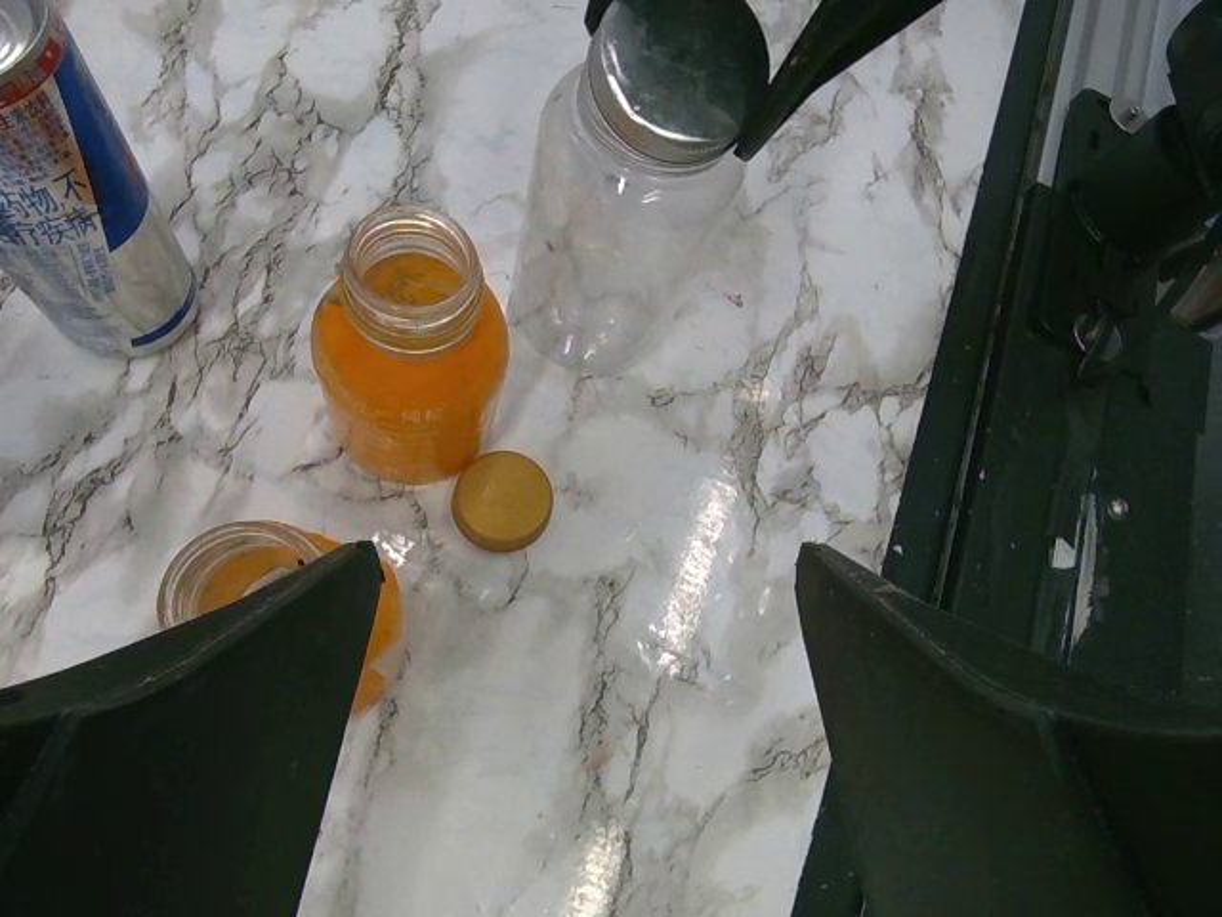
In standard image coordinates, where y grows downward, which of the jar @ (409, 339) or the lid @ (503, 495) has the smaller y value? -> the jar
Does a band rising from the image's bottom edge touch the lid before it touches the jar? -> yes
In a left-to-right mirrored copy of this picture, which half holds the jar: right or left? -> right
